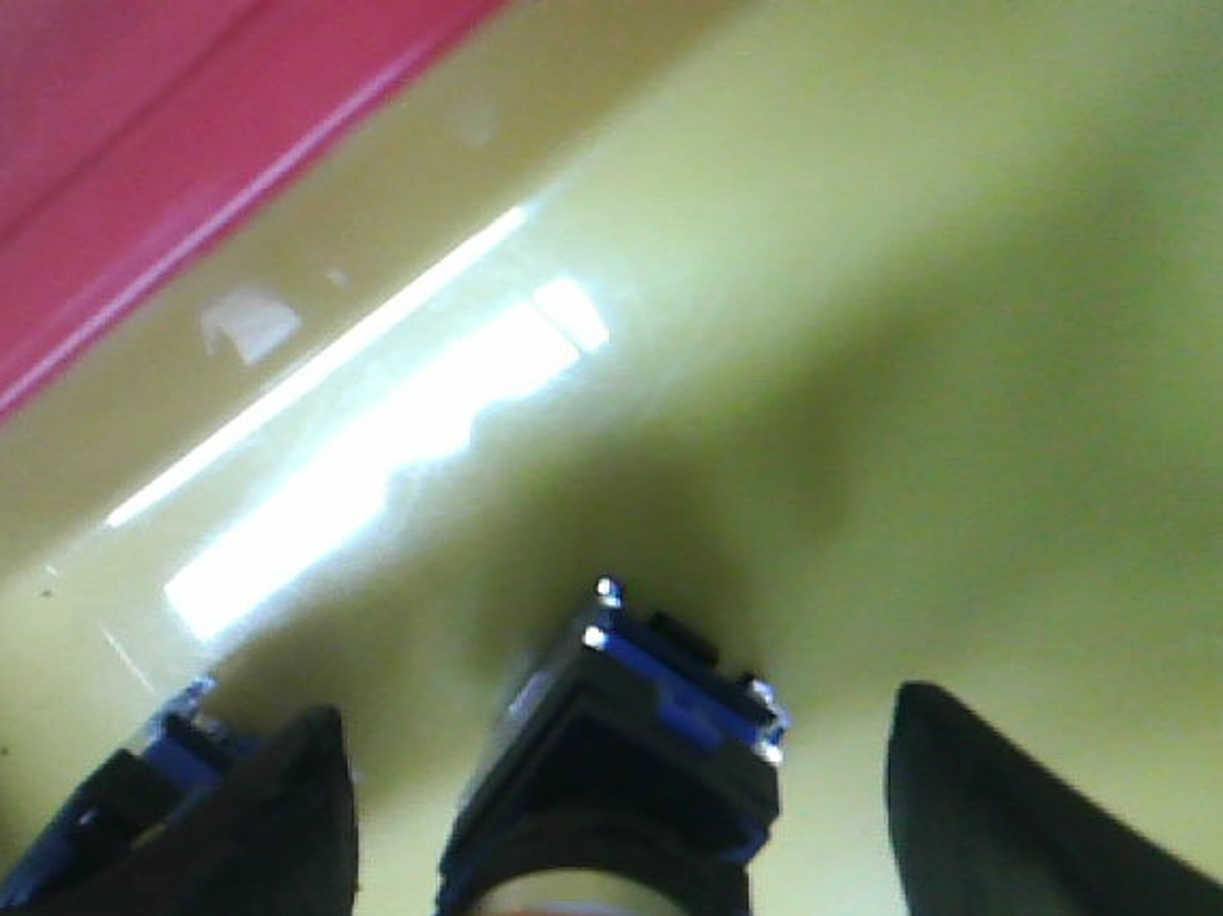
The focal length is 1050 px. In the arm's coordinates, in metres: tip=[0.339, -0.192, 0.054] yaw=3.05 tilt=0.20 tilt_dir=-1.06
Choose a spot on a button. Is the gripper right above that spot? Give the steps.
Button: at (646, 741)
Spot straight below the gripper: (636, 780)
Gap right in the image ≈ 0.001 m
Gap up in the image ≈ 0.003 m
Image right, in the arm's axes = (cos(yaw), sin(yaw)) = (cos(3.05), sin(3.05)) = (-0.996, 0.091)
Image up, in the arm's axes = (-sin(yaw), cos(yaw)) = (-0.091, -0.996)
Move = gap right × image right + gap up × image up = 0.001 × (-0.996, 0.091) + 0.003 × (-0.091, -0.996) = (-0.001, -0.003) m
Goal = tip + move = (0.339, -0.192) + (-0.001, -0.003) = (0.338, -0.195) m
Distance to move = √((-0.001)² + (-0.003)²) = 0.003 m
Lined up (within 0.02 m)? 0.003 < 0.02, so yes
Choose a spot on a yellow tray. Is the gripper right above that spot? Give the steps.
Yellow tray: at (960, 387)
Spot straight below the gripper: (636, 780)
Gap right in the image ≈ 0.040 m
Gap up in the image ≈ 0.039 m
Image right, in the arm's axes = (cos(yaw), sin(yaw)) = (cos(3.05), sin(3.05)) = (-0.996, 0.091)
Image up, in the arm's axes = (-sin(yaw), cos(yaw)) = (-0.091, -0.996)
Move = gap right × image right + gap up × image up = 0.040 × (-0.996, 0.091) + 0.039 × (-0.091, -0.996) = (-0.043, -0.035) m
Goal = tip + move = (0.339, -0.192) + (-0.043, -0.035) = (0.296, -0.227) m
Distance to move = √((-0.043)² + (-0.035)²) = 0.055 m
Lined up (within 0.02 m)? 0.055 ≥ 0.02, so no
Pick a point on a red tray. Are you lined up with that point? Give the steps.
Red tray: at (80, 174)
Spot straight below the gripper: (636, 780)
Gap right in the image ≈ -0.077 m
Gap up in the image ≈ 0.069 m
Image right, in the arm's axes = (cos(yaw), sin(yaw)) = (cos(3.05), sin(3.05)) = (-0.996, 0.091)
Image up, in the arm's axes = (-sin(yaw), cos(yaw)) = (-0.091, -0.996)
Move = gap right × image right + gap up × image up = -0.077 × (-0.996, 0.091) + 0.069 × (-0.091, -0.996) = (0.070, -0.076) m
Goal = tip + move = (0.339, -0.192) + (0.070, -0.076) = (0.409, -0.268) m
Distance to move = √(0.070² + (-0.076)²) = 0.103 m
Lined up (within 0.02 m)? 0.103 ≥ 0.02, so no
